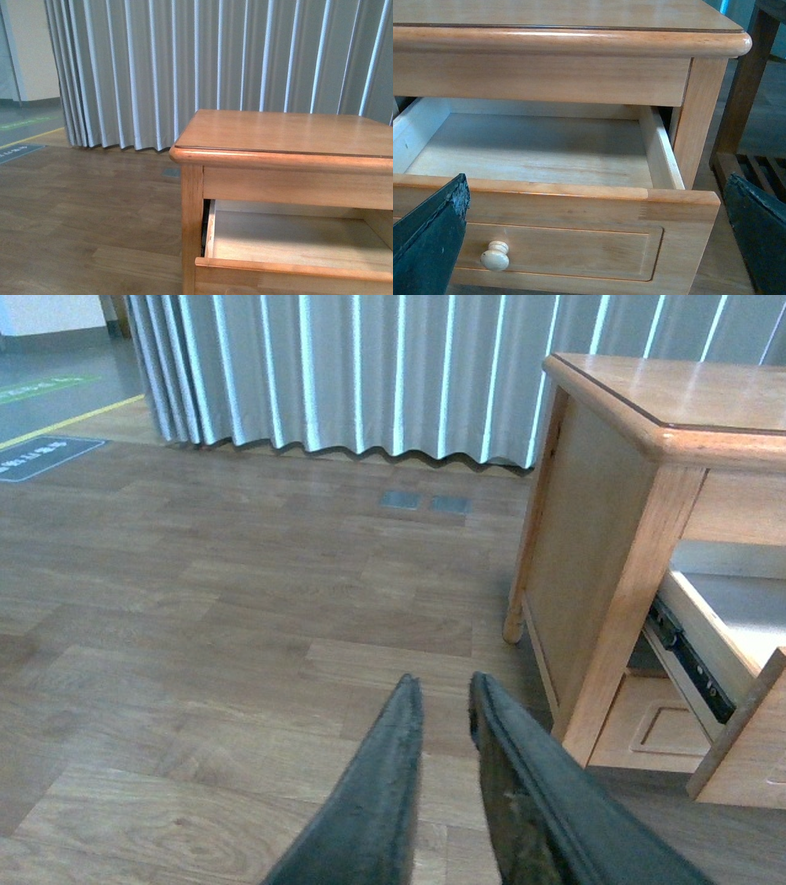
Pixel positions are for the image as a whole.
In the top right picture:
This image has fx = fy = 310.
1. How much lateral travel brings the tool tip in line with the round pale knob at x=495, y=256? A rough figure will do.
left: 7 cm
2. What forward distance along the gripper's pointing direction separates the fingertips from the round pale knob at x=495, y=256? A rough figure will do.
10 cm
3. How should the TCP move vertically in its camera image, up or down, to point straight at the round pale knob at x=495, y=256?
down
